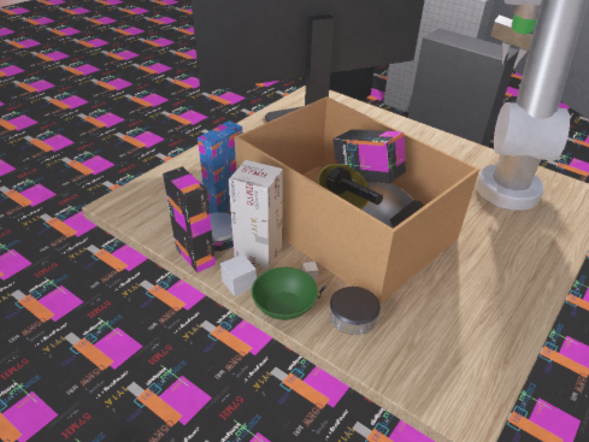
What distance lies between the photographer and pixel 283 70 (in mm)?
1258

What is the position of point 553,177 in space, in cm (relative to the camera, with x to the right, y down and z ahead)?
(62.2, -10.4, 122.4)

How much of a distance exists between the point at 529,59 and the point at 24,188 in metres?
2.45

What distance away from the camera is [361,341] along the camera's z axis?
2.735ft

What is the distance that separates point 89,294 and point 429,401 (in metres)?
1.71

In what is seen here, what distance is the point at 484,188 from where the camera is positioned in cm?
113.4

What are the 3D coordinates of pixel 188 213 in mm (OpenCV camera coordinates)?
(-175, -12, 860)

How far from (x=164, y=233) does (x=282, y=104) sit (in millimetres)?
608

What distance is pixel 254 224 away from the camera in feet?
2.97

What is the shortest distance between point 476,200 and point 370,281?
408mm

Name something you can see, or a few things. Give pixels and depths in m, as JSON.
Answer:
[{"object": "box", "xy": [372, 153], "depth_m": 0.953}, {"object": "monitor", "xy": [302, 17], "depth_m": 1.198}, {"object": "cube", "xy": [239, 275], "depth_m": 0.882}]

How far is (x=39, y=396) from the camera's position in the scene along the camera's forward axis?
5.729ft

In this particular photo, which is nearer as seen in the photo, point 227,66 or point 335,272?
point 335,272

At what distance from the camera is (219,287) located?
92.1 cm

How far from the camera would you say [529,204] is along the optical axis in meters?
1.11

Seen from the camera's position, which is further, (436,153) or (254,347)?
(254,347)

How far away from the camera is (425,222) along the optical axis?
0.86 m

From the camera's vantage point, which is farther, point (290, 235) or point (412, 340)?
point (290, 235)
